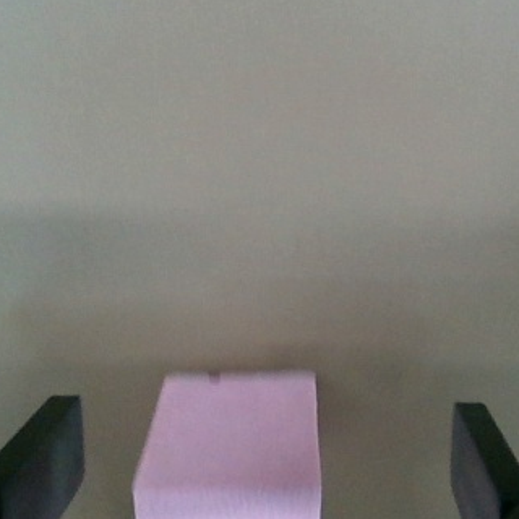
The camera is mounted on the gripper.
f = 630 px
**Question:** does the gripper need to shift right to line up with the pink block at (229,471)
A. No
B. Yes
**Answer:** A. No

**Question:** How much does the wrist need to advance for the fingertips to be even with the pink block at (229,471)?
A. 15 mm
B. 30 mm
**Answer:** B. 30 mm

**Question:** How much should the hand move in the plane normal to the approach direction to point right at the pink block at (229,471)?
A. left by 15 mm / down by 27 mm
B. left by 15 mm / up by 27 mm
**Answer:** A. left by 15 mm / down by 27 mm

